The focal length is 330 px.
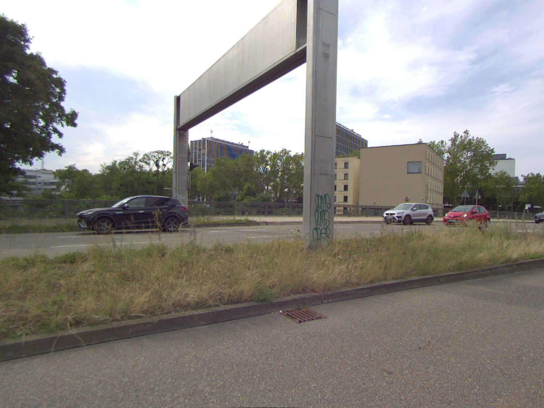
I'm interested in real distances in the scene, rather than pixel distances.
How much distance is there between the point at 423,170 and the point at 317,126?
63715mm

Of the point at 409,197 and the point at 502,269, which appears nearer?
the point at 502,269

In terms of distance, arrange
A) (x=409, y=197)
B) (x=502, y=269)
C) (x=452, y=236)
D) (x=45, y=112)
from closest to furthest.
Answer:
(x=502, y=269) < (x=452, y=236) < (x=45, y=112) < (x=409, y=197)

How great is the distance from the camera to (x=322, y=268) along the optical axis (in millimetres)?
5643

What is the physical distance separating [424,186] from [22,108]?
6505 cm

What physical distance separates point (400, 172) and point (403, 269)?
65156 millimetres

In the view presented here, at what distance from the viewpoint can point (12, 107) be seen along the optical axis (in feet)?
59.3

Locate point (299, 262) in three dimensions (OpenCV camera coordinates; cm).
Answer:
(52, 108, 637)

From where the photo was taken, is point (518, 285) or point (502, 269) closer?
point (518, 285)

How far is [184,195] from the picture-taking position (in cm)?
1901

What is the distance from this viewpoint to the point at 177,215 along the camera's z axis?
15.3 m

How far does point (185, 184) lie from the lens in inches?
749

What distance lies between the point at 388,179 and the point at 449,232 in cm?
5942

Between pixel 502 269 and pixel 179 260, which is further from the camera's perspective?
pixel 502 269

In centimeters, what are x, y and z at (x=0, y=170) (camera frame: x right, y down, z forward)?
(-1642, -196, 2012)

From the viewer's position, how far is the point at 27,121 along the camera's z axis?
21503mm

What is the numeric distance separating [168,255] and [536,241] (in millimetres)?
11286

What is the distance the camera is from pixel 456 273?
727 cm

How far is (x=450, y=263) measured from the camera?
753 cm

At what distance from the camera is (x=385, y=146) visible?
226ft

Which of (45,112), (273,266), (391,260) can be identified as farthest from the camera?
(45,112)

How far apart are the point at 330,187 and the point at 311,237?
170cm

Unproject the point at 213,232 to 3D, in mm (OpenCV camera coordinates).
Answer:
(-2431, 1123, 13933)
